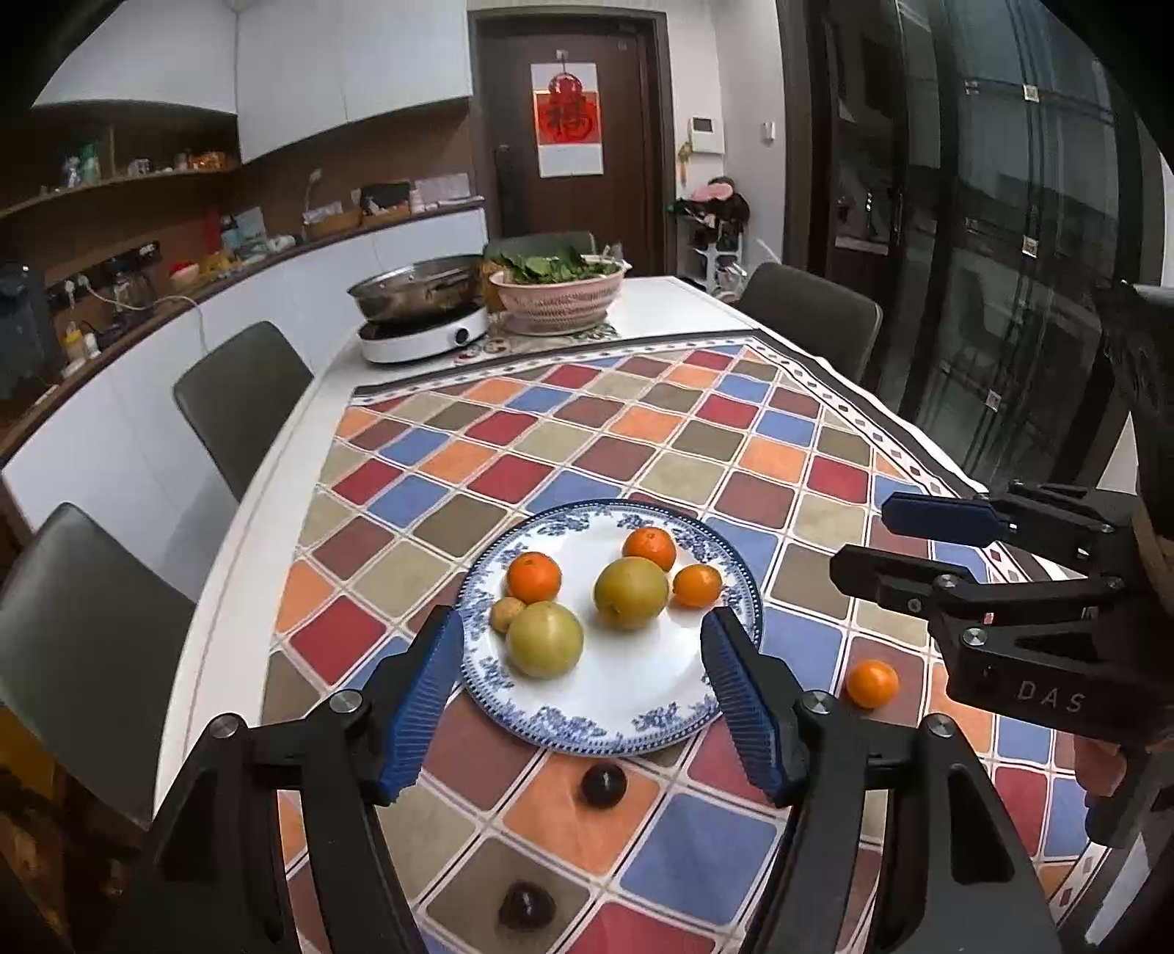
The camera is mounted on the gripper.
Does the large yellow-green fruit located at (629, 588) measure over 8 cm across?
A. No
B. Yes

A

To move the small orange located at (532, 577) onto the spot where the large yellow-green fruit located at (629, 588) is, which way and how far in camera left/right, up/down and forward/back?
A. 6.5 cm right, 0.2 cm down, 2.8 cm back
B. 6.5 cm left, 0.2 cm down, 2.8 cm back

A

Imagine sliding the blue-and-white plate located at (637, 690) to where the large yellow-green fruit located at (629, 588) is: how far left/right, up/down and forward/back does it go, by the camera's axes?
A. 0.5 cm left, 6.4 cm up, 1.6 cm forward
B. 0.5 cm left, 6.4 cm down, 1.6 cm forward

A

